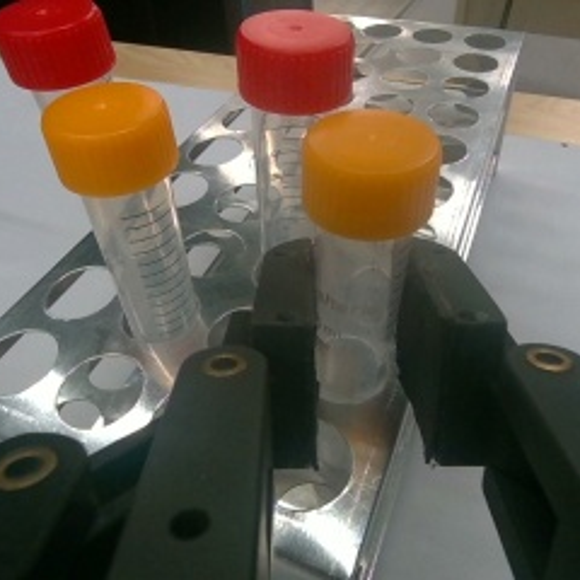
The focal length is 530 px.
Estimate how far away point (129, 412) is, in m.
0.104
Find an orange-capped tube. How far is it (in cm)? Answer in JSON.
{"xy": [370, 151], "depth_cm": 6.8}
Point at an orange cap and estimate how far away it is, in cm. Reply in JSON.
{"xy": [107, 126], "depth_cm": 8.4}
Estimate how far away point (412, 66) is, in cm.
22.1
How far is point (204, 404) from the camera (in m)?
0.064
